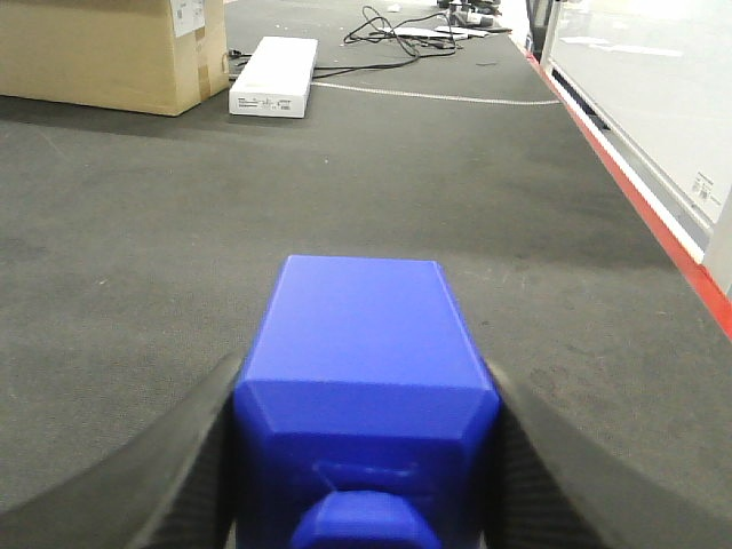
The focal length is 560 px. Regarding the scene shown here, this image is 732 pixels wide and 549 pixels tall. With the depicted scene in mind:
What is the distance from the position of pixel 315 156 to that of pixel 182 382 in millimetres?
540

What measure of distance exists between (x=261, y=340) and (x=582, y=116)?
4.050 feet

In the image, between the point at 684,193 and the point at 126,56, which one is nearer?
the point at 684,193

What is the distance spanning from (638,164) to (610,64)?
30.6cm

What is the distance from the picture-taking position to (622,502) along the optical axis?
0.234 feet

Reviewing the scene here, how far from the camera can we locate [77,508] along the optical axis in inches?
2.67

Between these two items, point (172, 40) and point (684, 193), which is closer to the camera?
point (684, 193)

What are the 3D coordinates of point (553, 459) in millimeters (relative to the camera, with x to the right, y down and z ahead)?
(27, 29, 82)

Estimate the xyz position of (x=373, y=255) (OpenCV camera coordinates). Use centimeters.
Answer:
(0.9, -0.1, 65.9)

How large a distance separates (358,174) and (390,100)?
0.451 meters

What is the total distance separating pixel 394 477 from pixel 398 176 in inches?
31.17

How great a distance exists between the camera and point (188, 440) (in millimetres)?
85

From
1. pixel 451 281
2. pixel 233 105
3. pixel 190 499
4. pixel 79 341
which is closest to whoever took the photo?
pixel 190 499

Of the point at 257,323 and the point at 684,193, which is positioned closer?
the point at 257,323

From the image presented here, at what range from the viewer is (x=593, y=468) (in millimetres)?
81

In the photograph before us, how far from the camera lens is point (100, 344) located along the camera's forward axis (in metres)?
0.486

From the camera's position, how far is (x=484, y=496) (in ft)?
0.333

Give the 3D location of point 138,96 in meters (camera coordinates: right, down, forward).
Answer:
(-0.407, -0.287, 1.025)

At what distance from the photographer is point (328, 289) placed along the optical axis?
134 millimetres

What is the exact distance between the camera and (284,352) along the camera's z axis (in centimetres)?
10.5

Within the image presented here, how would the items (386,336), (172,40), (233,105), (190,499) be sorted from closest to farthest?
(190,499) < (386,336) < (172,40) < (233,105)

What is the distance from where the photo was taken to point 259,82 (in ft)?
3.653

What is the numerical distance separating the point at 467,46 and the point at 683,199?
130.6 cm
